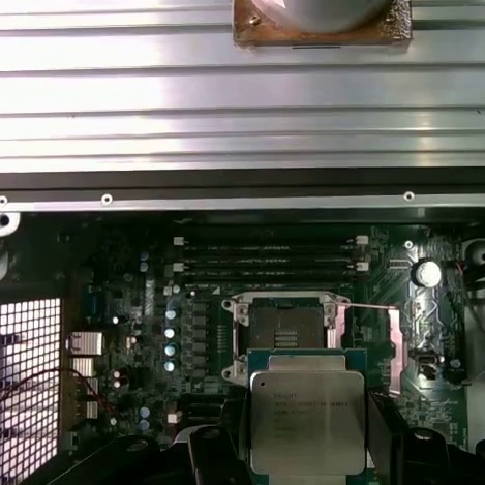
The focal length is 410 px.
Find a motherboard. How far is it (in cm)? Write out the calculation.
Pixel: (182, 298)
Edges: (72, 333), (463, 335)
Size in pixels = sqrt((463 - 72)**2 + (335 - 333)**2) = 391 px
Actual size ~ 30.2 cm
Distance = focal length * actual size / size in pixels = 410 * 30.2 / 391 = 31.7 cm
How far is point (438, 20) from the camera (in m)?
0.363
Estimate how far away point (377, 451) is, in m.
0.125
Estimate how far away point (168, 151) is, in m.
0.363
